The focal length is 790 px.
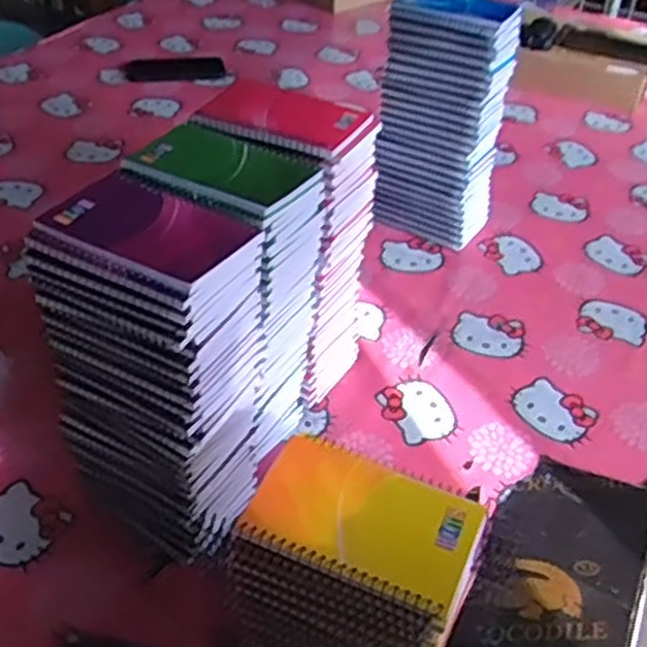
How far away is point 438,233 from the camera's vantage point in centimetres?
104.9

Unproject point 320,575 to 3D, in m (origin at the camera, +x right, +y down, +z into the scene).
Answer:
(-0.002, 0.145, 0.457)

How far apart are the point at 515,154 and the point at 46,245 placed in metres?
0.925

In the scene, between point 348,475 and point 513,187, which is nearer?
point 348,475

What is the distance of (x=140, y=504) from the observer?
653mm

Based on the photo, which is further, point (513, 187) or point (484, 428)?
point (513, 187)

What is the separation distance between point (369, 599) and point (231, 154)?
346 millimetres

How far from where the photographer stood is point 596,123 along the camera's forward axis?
1.404m

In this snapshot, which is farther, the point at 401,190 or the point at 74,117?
the point at 74,117

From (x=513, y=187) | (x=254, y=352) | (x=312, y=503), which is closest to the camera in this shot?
(x=312, y=503)

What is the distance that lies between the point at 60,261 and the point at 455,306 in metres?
0.546

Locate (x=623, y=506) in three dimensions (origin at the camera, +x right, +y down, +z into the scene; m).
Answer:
(0.281, 0.171, 0.737)

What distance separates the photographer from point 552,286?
3.319 feet

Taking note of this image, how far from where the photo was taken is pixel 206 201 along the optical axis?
567mm

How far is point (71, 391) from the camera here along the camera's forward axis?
0.601 meters

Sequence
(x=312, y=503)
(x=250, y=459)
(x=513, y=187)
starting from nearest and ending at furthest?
(x=312, y=503) < (x=250, y=459) < (x=513, y=187)

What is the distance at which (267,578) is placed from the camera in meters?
0.484

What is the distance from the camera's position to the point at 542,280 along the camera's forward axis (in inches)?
40.07

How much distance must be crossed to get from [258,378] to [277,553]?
7.89 inches

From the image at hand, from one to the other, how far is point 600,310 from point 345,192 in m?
0.452

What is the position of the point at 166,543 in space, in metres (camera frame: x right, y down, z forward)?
(-0.129, 0.181, 0.653)

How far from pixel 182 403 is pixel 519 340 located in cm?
49.0

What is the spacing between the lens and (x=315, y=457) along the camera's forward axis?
50.6 centimetres
